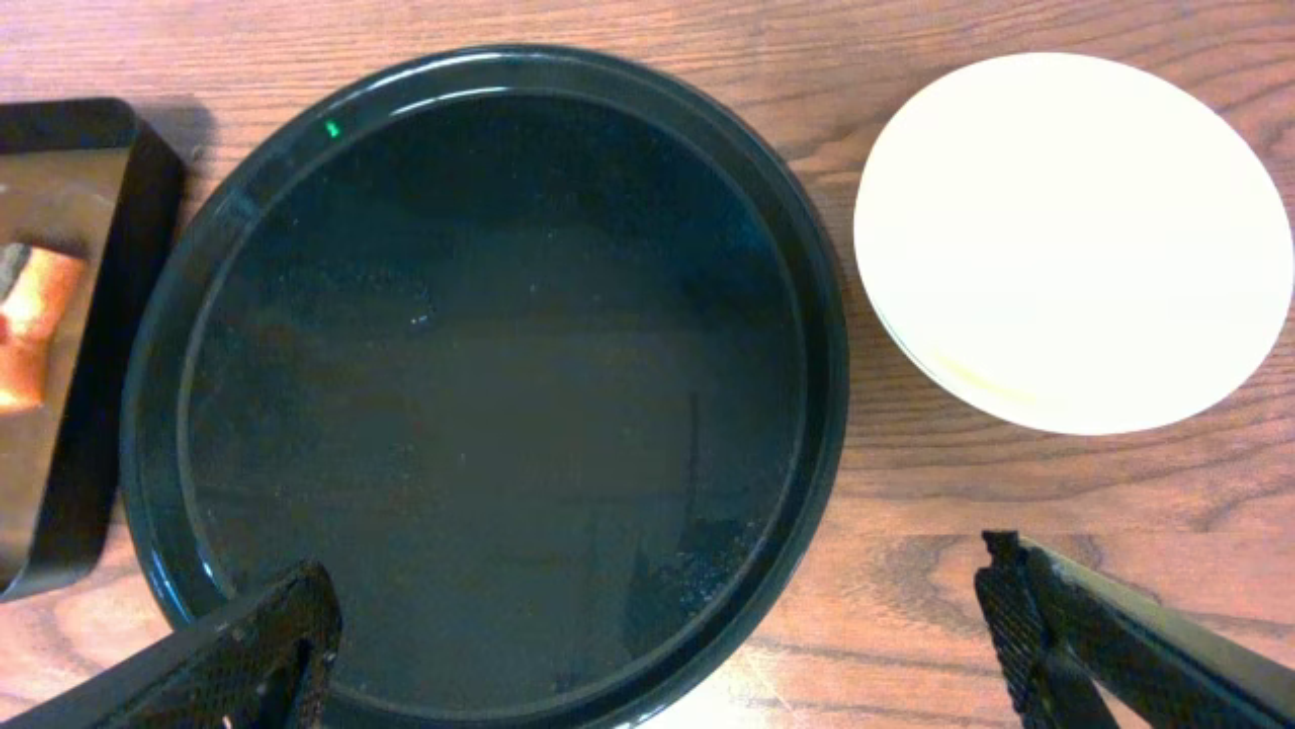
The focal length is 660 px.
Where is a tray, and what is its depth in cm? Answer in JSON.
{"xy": [486, 347], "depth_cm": 33.4}
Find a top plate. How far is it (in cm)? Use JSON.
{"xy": [1071, 231], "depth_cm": 31.7}
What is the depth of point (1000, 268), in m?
0.316
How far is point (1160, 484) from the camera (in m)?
0.289
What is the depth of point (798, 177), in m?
0.347
